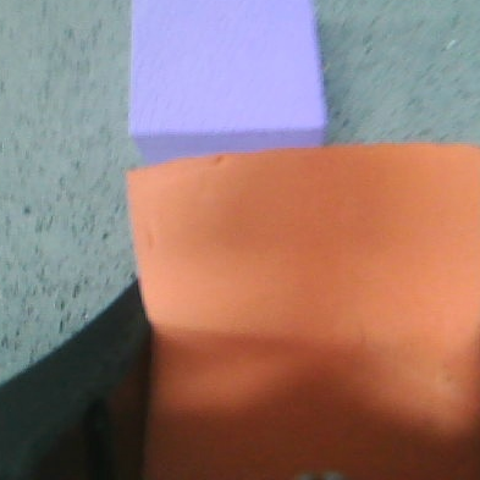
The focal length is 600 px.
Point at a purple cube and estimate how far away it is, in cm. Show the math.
Position in the image: (225, 80)
Endpoints: (131, 69), (319, 66)
Size in pixels = √((319 - 131)² + (69 - 66)²) = 188 px
Physical size ≈ 6.0 cm
Distance from the camera = focal length × physical size / size in pixels = 600 × 6.0 / 188 = 19.1 cm
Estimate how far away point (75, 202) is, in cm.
23.2
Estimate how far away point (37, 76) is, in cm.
25.3
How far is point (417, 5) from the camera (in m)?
0.279
